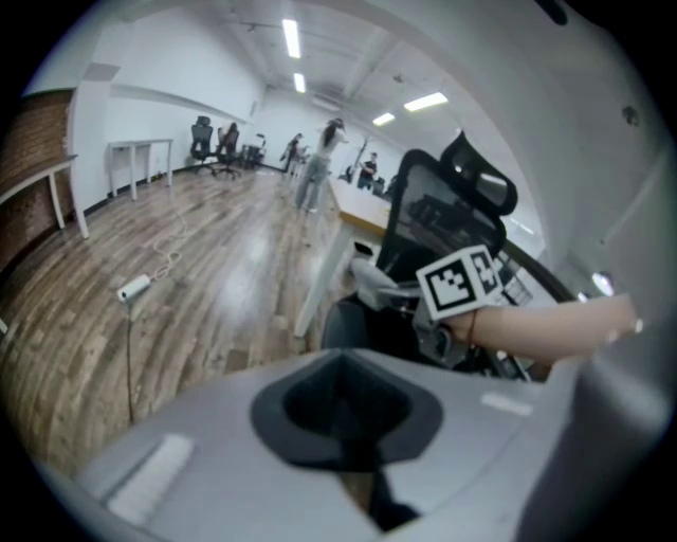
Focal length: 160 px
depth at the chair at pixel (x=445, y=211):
410 mm.
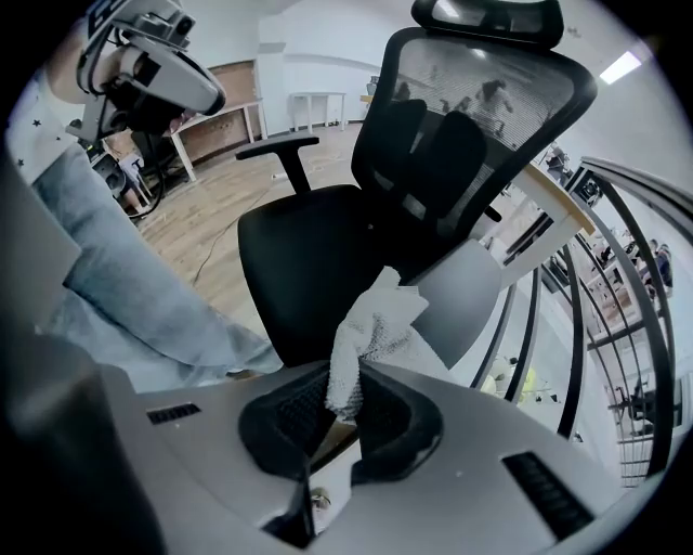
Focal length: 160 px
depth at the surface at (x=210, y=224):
1046 mm.
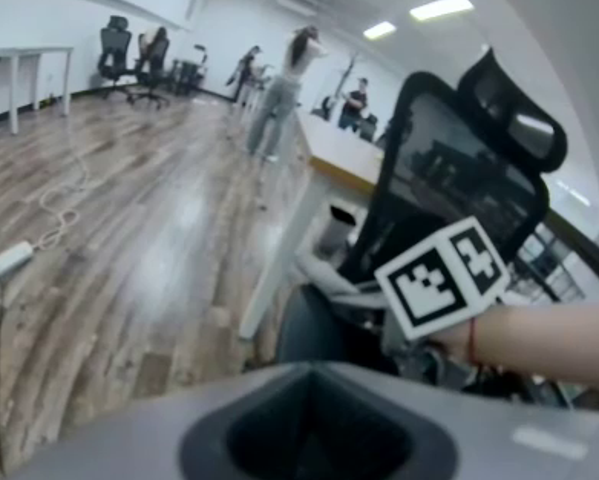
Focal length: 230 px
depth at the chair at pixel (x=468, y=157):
403 mm.
